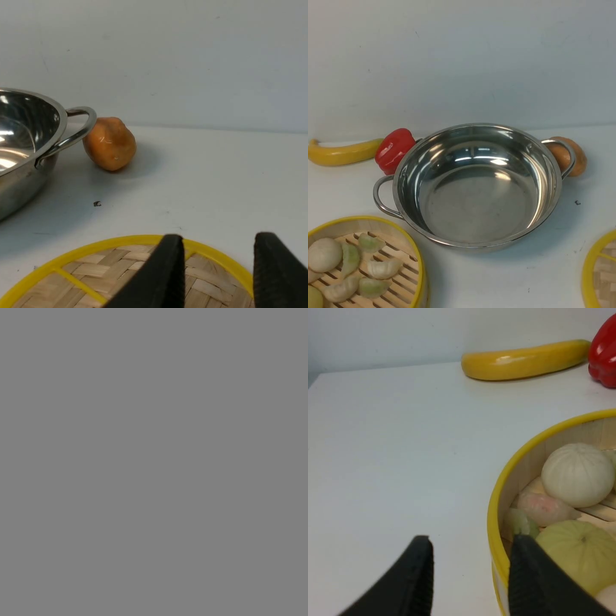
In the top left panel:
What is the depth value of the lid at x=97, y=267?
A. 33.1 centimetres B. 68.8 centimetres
A. 33.1 centimetres
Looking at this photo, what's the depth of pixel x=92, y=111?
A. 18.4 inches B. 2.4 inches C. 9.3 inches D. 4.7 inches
A. 18.4 inches
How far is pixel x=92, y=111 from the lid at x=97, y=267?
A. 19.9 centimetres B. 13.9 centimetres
A. 19.9 centimetres
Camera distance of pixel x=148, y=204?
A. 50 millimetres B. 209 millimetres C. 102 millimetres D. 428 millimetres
D. 428 millimetres
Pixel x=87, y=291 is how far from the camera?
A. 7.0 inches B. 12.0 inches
B. 12.0 inches
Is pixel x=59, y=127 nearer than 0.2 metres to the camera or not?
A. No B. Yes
A. No
